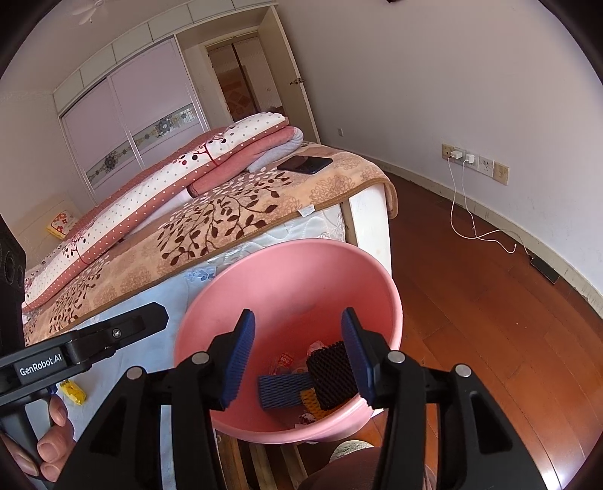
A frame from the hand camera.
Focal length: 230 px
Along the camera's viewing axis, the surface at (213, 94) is 2.3 m out.
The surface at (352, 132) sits 1.8 m from the camera.
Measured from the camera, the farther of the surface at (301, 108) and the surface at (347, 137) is the surface at (301, 108).
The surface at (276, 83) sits 2.6 m from the camera.
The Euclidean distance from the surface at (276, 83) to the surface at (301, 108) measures 0.8 m.
